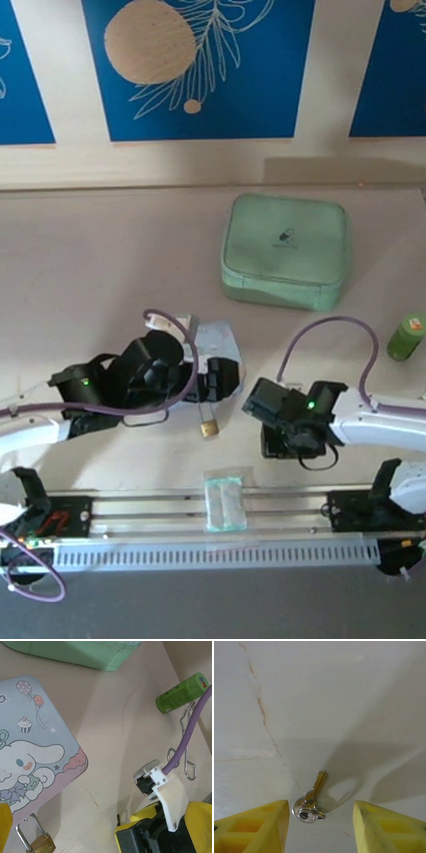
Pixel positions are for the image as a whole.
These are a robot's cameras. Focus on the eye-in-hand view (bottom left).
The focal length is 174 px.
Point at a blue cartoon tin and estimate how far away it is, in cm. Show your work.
Position in the image: (7, 751)
Endpoints: (20, 676), (20, 821)
Size in the image = 821 − 676 = 145 px
Real size ≈ 14.9 cm
Distance from the camera = focal length × real size / size in the image = 174 × 14.9 / 145 = 17.9 cm
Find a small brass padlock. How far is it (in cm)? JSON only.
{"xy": [39, 842], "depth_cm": 20.6}
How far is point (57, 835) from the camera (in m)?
0.235
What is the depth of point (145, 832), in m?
0.202
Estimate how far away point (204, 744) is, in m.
0.516
